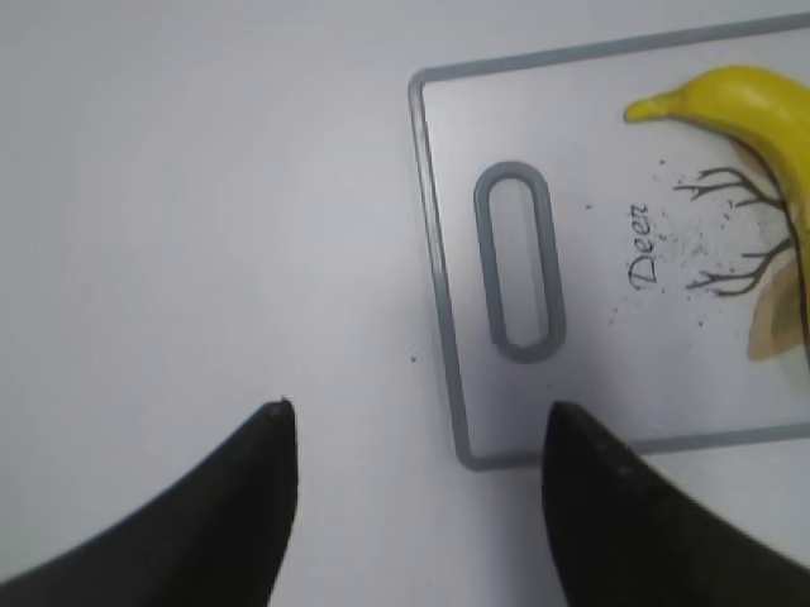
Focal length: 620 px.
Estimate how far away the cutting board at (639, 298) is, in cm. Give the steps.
Actual size ≈ 22.1 cm
Edges: (608, 43), (658, 451)
Size in the image = √((658 − 608)² + (451 − 43)²) = 411 px
Distance from the camera = focal length × actual size / size in the image = 620 × 22.1 / 411 = 33.3 cm
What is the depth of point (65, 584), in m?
0.06
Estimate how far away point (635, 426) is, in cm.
34.1
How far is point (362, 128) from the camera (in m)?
0.35
